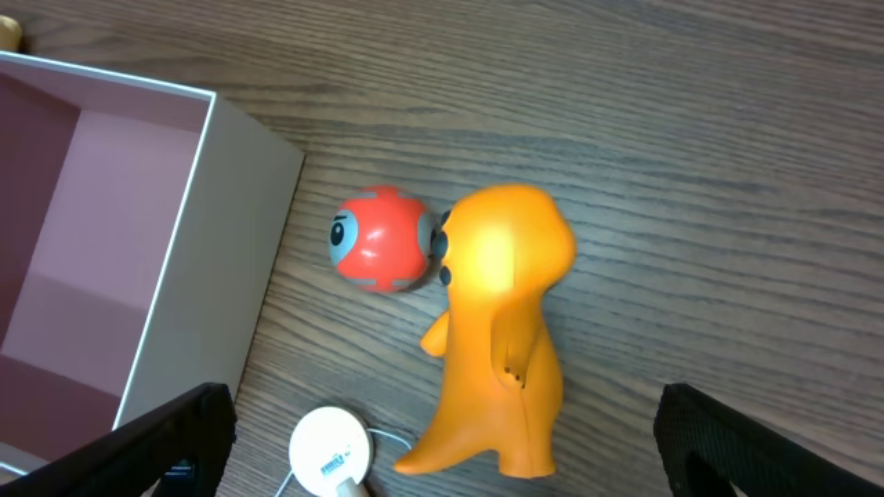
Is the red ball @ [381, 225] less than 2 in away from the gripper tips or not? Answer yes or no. No
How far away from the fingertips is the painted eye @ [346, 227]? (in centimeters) approx 14.8 cm
